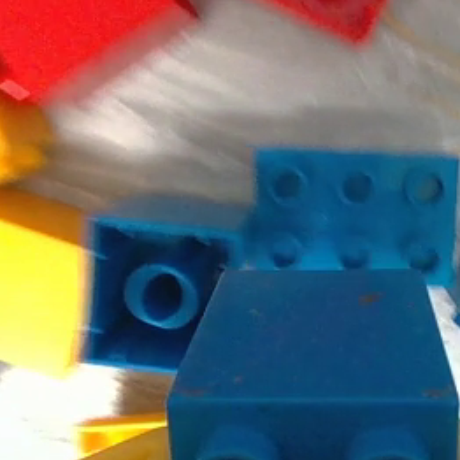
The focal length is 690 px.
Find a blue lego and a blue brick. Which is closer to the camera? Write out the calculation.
Blue lego: at (315, 397), depth ≈ 7.2 cm
Blue brick: at (334, 211), depth ≈ 16.0 cm
Depths: 7.2 < 16.0
Closer: blue lego
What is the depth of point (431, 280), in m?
0.161
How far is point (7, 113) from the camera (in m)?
0.155
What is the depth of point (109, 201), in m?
0.182
